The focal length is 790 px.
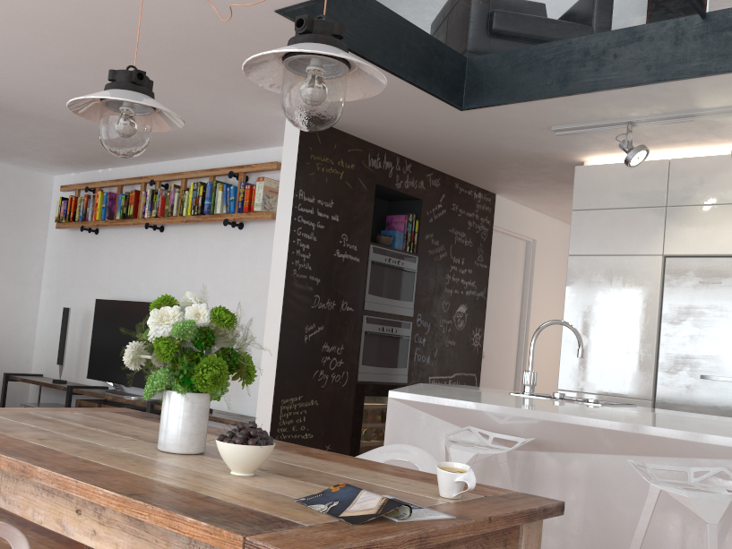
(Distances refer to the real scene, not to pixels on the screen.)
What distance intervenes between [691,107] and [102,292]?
518 cm

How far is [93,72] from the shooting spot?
4602 mm

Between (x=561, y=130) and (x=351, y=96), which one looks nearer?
(x=351, y=96)

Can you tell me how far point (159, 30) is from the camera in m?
3.88

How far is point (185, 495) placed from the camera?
1.60 m

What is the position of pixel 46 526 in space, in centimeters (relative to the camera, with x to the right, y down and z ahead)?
(-74, 58, 179)

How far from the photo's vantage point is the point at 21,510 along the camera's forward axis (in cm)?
187

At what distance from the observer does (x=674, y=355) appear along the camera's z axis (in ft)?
16.2

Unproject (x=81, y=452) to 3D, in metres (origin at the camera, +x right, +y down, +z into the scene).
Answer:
(-0.73, 0.45, 1.99)

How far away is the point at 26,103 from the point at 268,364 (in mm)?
2467

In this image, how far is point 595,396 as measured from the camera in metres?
5.20

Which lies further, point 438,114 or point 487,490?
point 438,114

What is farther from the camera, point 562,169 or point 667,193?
point 562,169

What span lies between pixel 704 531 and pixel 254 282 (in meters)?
3.79

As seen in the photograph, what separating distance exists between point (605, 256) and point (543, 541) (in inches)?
95.7

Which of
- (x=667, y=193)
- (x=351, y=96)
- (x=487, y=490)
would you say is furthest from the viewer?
(x=667, y=193)

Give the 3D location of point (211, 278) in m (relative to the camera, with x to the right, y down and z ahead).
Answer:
(-1.22, 0.04, 6.28)

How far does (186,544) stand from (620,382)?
4130mm

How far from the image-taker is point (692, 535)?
9.72ft

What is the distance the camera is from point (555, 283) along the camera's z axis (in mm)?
7927

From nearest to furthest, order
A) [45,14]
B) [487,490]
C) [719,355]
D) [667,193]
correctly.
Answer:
[487,490] < [45,14] < [719,355] < [667,193]

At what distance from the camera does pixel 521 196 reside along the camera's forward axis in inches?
275

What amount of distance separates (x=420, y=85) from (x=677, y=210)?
190cm
